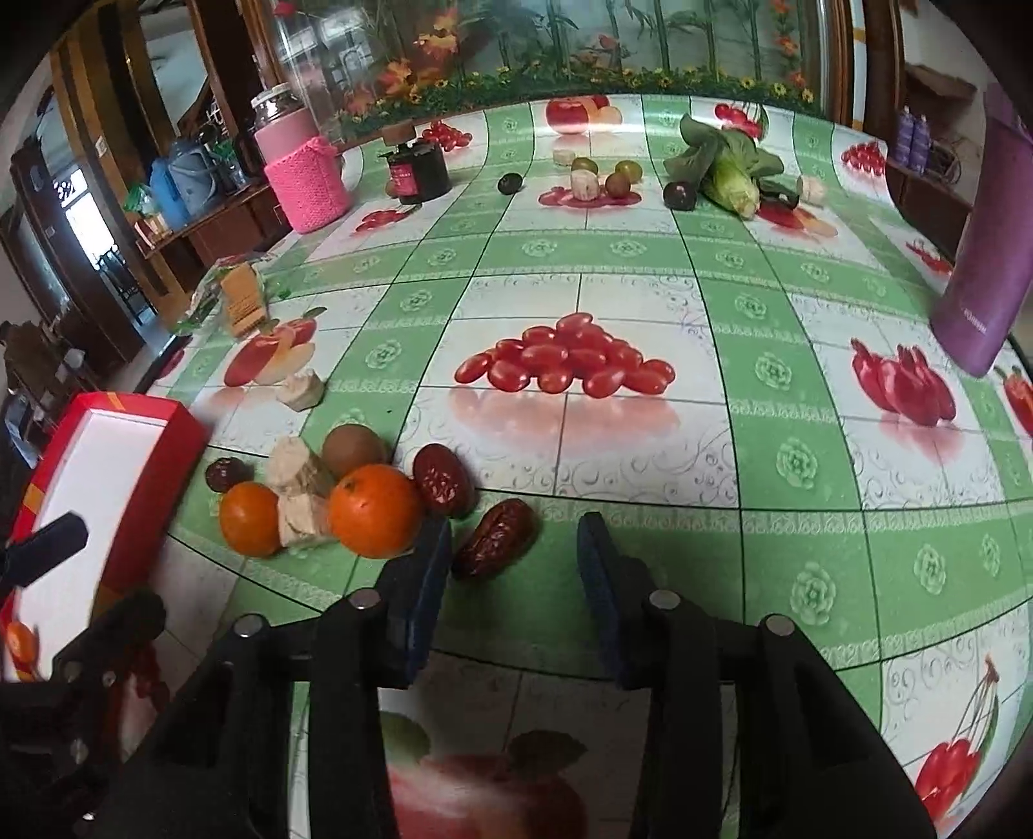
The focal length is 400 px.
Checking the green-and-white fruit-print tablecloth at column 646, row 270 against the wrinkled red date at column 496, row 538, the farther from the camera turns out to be the green-and-white fruit-print tablecloth.
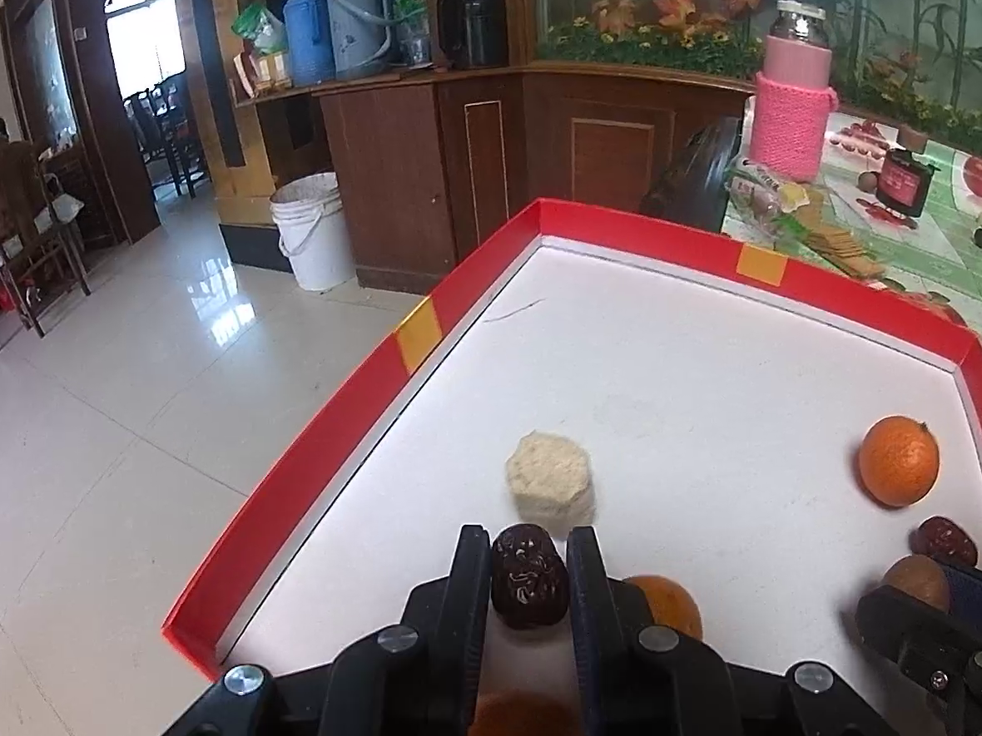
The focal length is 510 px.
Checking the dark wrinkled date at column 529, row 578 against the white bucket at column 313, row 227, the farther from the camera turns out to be the white bucket.
